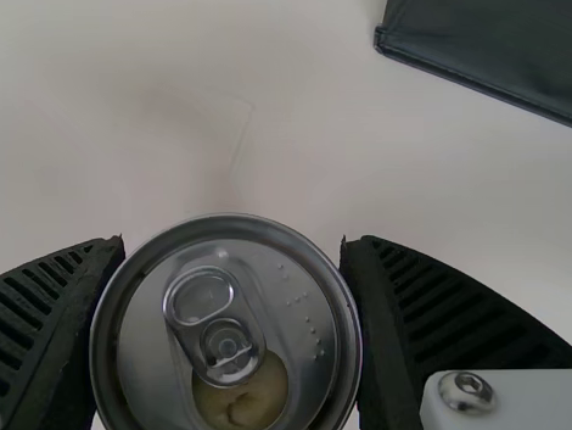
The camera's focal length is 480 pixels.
Query: Which is nearer in depth, the point at (239, 317) or the point at (446, 127)?
Result: The point at (239, 317)
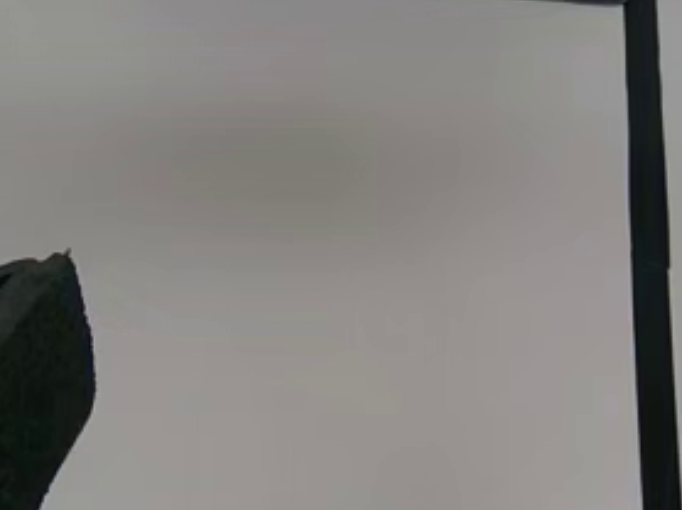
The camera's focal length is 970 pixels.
Query: Which is nearer in depth, the point at (15, 349) or the point at (420, 6)?
Result: The point at (15, 349)
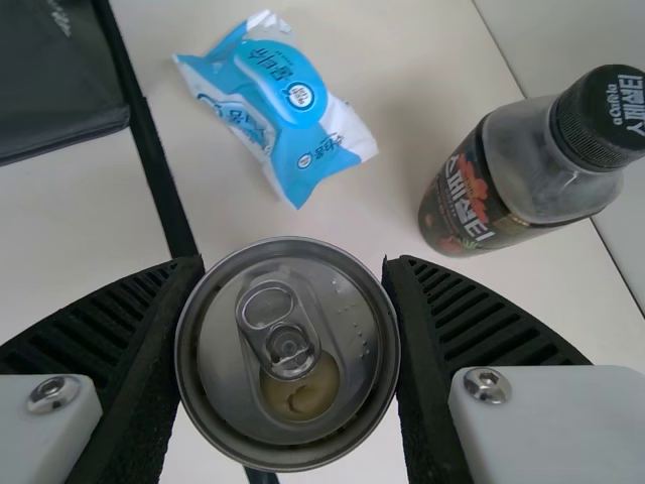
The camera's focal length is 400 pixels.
Query: Which is nearer in depth, the point at (438, 151) or the point at (253, 414)?
Result: The point at (253, 414)
